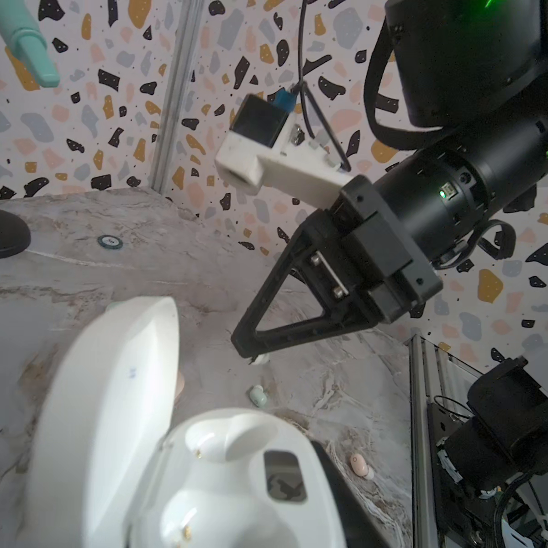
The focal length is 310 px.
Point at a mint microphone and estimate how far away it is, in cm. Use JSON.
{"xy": [27, 47], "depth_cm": 26.7}
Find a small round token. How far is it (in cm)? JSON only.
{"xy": [110, 242], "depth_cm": 52.0}
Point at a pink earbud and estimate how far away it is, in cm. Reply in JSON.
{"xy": [361, 466], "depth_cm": 33.9}
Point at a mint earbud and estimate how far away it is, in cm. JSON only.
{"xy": [257, 395], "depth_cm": 36.1}
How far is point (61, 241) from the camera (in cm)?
47.8
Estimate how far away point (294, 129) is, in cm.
19.0
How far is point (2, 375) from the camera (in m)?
0.284
